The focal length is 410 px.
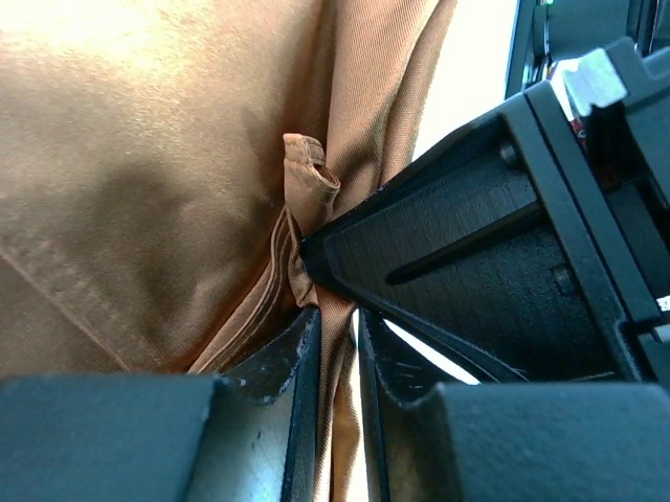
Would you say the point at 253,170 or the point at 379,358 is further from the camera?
the point at 253,170

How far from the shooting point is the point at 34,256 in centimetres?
7.8

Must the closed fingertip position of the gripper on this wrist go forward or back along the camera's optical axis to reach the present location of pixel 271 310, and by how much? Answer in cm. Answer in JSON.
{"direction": "back", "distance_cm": 2.5}

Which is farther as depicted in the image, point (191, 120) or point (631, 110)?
point (191, 120)

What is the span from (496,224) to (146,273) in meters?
0.083

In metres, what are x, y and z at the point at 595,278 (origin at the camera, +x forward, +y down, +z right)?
(0.081, 0.005, 0.051)

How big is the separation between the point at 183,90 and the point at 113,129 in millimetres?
20

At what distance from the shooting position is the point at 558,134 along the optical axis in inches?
3.30

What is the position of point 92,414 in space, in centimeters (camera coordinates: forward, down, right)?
(3.3, 1.3, -2.0)

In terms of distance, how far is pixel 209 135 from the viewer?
0.104 metres

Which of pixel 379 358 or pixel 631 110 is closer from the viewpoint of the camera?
pixel 631 110

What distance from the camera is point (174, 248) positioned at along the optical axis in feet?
0.334

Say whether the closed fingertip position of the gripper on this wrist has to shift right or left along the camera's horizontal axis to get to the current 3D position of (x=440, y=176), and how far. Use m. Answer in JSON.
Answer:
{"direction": "right", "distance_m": 0.027}

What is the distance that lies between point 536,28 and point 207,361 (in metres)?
0.316

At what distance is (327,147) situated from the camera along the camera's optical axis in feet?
0.429

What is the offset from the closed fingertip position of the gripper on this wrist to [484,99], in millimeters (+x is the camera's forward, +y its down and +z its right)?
(107, -115, 92)

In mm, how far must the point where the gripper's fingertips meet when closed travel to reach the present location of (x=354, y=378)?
27

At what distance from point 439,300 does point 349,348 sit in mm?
45

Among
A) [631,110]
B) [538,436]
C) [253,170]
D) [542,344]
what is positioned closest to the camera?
[538,436]

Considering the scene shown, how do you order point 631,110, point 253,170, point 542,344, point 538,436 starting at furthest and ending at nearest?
point 253,170, point 542,344, point 631,110, point 538,436

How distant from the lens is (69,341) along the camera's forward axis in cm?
8.5

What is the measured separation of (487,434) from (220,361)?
9.3cm

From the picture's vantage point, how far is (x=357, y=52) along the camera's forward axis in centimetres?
12.3

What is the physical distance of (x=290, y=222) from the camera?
127 mm

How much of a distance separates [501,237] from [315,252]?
55mm

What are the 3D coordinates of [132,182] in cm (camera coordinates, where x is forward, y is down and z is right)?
(9.1, -1.6, -4.6)

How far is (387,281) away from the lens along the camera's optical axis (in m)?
0.113
